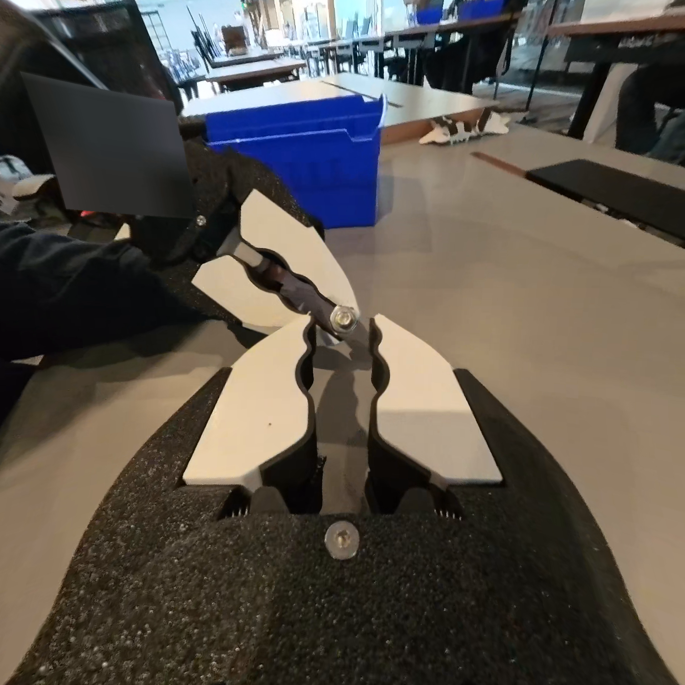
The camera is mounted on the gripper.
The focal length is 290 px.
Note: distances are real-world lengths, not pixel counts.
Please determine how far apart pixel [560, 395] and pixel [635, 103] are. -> It comes to 243.6 cm.
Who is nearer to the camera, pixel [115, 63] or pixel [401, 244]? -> pixel [401, 244]
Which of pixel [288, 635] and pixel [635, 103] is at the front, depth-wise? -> Pixel [288, 635] sits closer.
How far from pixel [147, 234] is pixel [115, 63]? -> It comes to 142.4 cm.
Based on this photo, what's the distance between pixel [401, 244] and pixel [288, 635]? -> Roughly 32.8 cm in a straight line.
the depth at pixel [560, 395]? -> Maybe 17.9 cm.
